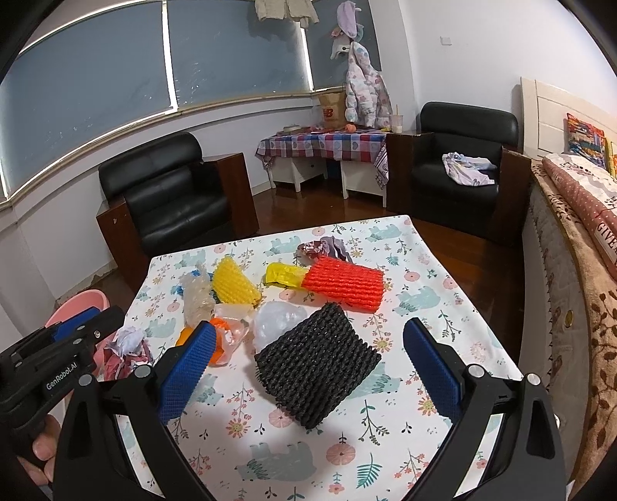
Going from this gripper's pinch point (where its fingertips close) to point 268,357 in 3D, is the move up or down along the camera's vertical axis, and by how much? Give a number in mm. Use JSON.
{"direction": "down", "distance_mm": 49}

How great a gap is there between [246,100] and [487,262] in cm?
222.9

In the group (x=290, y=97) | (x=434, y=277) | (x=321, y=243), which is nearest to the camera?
(x=434, y=277)

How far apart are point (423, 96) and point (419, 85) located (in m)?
0.106

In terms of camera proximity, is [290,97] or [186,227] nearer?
[186,227]

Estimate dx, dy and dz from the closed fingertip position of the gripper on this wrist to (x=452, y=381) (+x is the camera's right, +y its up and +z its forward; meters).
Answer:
(0.048, -0.007, -0.067)

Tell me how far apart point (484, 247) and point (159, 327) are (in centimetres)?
145.3

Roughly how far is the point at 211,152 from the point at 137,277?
1.270 meters

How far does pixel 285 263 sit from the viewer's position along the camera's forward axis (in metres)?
0.374

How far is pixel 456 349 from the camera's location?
0.651ft

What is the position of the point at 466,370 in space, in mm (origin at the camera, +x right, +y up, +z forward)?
(55, -41, 63)

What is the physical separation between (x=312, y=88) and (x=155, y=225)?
7.578 ft

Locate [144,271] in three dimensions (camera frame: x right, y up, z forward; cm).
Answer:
(-87.3, -9.3, 103.0)

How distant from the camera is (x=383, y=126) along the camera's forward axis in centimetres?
175.2

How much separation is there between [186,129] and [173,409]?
6.696ft

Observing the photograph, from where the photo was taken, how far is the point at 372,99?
1536mm

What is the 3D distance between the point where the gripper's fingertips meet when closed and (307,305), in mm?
165

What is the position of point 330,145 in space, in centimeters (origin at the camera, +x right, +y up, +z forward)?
(15.5, 80.6, 163.7)

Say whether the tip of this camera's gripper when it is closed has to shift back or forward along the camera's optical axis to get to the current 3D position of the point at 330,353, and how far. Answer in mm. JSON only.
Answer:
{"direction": "forward", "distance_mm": 69}

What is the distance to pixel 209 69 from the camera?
1430 mm

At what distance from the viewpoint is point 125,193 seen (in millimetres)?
1188

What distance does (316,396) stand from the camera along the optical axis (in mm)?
169

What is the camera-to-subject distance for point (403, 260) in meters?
0.337

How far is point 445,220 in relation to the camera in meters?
1.262

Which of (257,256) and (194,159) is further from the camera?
(194,159)

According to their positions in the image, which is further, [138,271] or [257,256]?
[138,271]

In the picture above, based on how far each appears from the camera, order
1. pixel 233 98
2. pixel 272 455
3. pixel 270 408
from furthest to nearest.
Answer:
pixel 233 98
pixel 270 408
pixel 272 455
